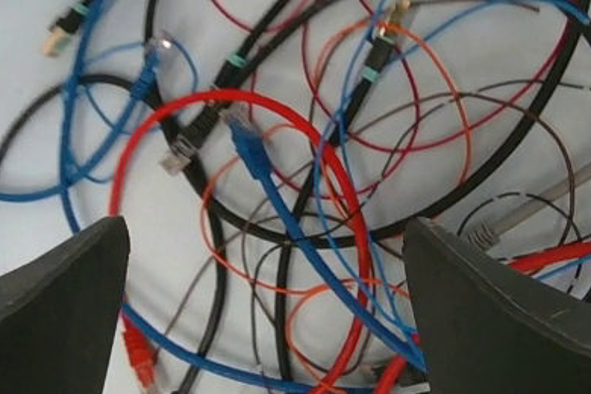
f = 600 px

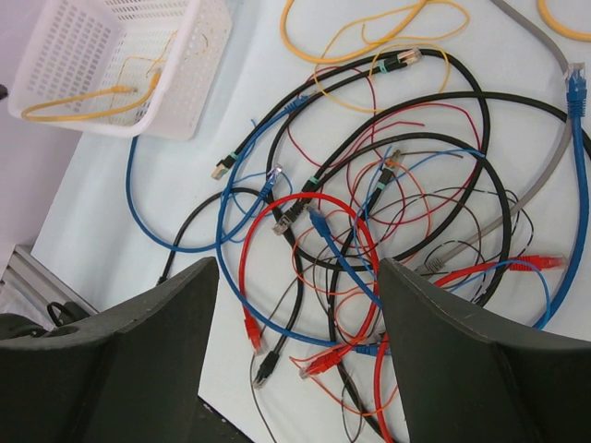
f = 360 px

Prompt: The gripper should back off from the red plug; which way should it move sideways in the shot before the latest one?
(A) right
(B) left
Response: A

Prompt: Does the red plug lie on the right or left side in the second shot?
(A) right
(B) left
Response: A

